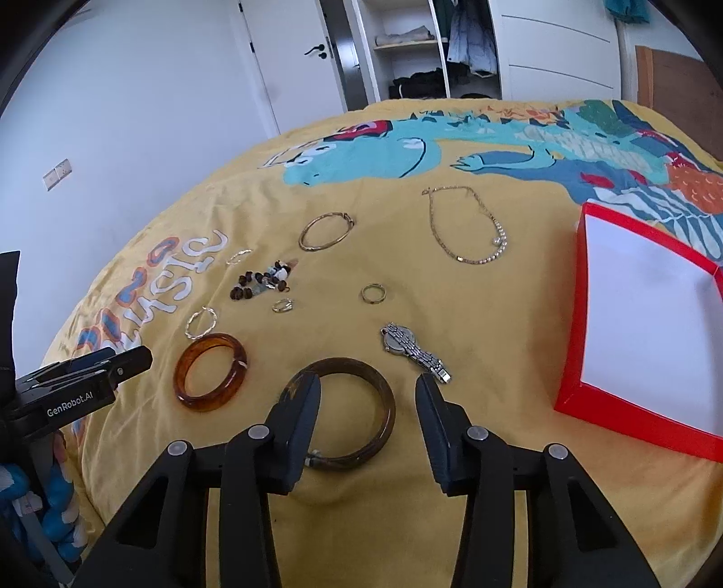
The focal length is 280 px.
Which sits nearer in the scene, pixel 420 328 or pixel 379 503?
pixel 379 503

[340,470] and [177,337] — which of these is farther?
[177,337]

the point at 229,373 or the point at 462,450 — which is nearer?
the point at 462,450

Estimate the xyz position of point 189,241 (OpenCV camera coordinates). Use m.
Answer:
(-0.303, -0.115, 0.394)

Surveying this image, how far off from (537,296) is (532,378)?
73 millimetres

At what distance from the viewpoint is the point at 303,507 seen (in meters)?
0.125

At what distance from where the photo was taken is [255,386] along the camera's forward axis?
0.616ft

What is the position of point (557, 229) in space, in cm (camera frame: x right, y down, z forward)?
(19.6, -8.2, 23.3)

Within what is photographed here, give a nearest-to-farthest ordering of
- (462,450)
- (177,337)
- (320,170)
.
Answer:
(462,450), (177,337), (320,170)

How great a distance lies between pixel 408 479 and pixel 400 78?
181.6cm

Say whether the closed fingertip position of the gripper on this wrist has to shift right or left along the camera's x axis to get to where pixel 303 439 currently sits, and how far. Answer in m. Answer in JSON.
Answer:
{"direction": "left", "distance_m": 0.022}

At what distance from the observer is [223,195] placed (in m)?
0.511

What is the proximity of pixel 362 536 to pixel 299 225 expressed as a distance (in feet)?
1.105

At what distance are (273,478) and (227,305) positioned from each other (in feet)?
0.780

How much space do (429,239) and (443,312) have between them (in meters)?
0.096

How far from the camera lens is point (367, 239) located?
287mm

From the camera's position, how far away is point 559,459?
5.9 cm

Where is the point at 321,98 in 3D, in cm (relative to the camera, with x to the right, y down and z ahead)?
(-31.8, -141.3, 147.1)

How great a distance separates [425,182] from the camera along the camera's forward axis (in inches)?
13.68

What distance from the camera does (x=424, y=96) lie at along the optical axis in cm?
119.5

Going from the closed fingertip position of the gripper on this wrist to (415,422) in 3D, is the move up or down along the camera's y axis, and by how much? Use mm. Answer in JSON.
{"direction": "down", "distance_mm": 29}

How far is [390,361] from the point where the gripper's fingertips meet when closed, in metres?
0.055

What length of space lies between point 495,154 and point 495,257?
28.8 cm

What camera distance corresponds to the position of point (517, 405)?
142 mm

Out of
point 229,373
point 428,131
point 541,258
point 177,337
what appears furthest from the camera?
point 428,131

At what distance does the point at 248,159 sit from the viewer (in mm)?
745

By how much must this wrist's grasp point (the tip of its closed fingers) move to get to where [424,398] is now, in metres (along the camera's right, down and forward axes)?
(0.020, -0.003, -0.030)
